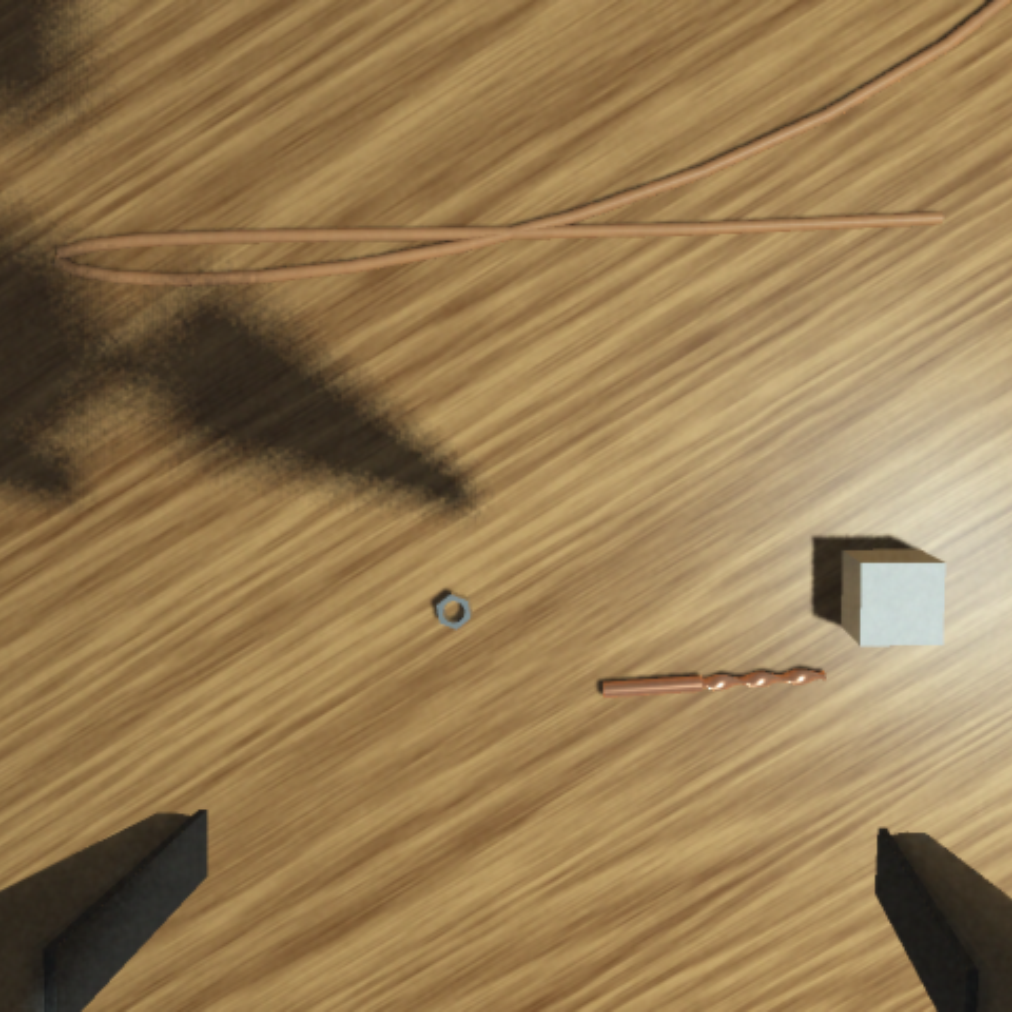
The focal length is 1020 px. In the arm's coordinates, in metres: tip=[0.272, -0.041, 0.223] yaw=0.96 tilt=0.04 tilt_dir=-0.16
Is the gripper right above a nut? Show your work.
Nut: at (450, 620)
Where the gripper would land: (580, 598)
Offset right in the image ~ -0.039 m
Offset up in the image ~ -0.007 m
Image right, in the arm's axes = (cos(yaw), sin(yaw)) = (cos(0.96), sin(0.96)) = (0.574, 0.819)
Image up, in the arm's axes = (-sin(yaw), cos(yaw)) = (-0.819, 0.574)
Move = offset right * image right + offset up * image up = -0.039 * (0.574, 0.819) + (-0.007) * (-0.819, 0.574) = (-0.017, -0.036) m
New position = tip + move = (0.272, -0.041) + (-0.017, -0.036) = (0.255, -0.077) m
Distance to move = sqrt((-0.017)**2 + (-0.036)**2) = 0.040 m
Lined up (within 0.02 m)? 0.040 >= 0.02, so no
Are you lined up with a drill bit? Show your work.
Drill bit: at (703, 684)
Where the gripper would land: (580, 598)
Offset right in the image ~ 0.039 m
Offset up in the image ~ -0.025 m
Image right, in the arm's axes = (cos(yaw), sin(yaw)) = (cos(0.96), sin(0.96)) = (0.574, 0.819)
Image up, in the arm's axes = (-sin(yaw), cos(yaw)) = (-0.819, 0.574)
Move = offset right * image right + offset up * image up = 0.039 * (0.574, 0.819) + (-0.025) * (-0.819, 0.574) = (0.043, 0.018) m
New position = tip + move = (0.272, -0.041) + (0.043, 0.018) = (0.315, -0.023) m
Distance to move = sqrt(0.043**2 + 0.018**2) = 0.047 m
Lined up (within 0.02 m)? 0.047 >= 0.02, so no
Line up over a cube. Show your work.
Cube: at (892, 597)
Where the gripper would land: (580, 598)
Offset right in the image ~ 0.091 m
Offset up in the image ~ 0.008 m
Image right, in the arm's axes = (cos(yaw), sin(yaw)) = (cos(0.96), sin(0.96)) = (0.574, 0.819)
Image up, in the arm's axes = (-sin(yaw), cos(yaw)) = (-0.819, 0.574)
Move = offset right * image right + offset up * image up = 0.091 * (0.574, 0.819) + 0.008 * (-0.819, 0.574) = (0.046, 0.079) m
New position = tip + move = (0.272, -0.041) + (0.046, 0.079) = (0.318, 0.038) m
Distance to move = sqrt(0.046**2 + 0.079**2) = 0.091 m
Lined up to begin with (within 0.02 m)? 0.091 >= 0.02, so no
